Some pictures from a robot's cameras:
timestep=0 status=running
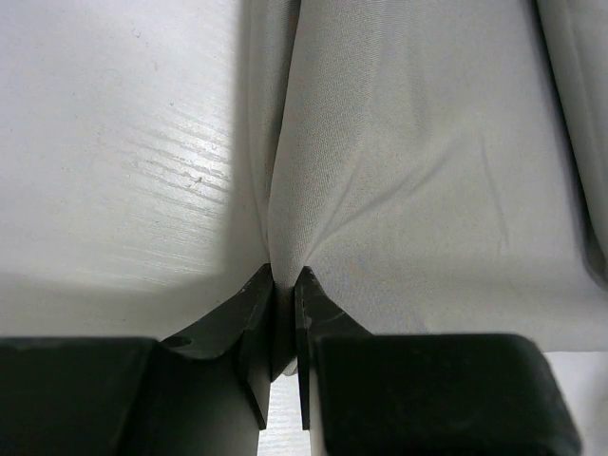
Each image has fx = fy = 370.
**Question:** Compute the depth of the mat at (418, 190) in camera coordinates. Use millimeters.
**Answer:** about 191 mm

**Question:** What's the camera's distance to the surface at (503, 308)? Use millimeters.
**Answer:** about 235 mm

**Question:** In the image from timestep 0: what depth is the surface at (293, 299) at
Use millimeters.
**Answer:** about 131 mm

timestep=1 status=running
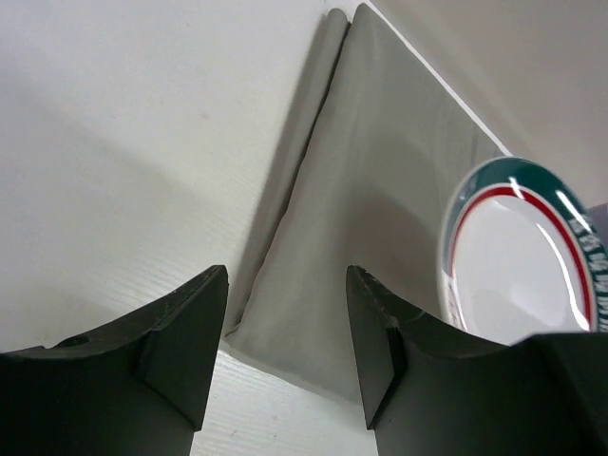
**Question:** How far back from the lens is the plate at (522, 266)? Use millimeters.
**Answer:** about 296 mm

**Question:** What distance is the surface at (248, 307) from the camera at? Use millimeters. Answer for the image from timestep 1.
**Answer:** about 223 mm

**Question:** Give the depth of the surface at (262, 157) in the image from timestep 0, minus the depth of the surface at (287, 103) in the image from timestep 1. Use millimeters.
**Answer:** -170 mm

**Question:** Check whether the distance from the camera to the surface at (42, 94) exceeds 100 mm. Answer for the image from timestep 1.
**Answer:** yep

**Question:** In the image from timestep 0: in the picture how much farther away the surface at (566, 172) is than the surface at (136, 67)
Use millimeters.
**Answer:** about 136 mm

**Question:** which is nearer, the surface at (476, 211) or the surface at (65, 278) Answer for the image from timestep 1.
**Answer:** the surface at (65, 278)

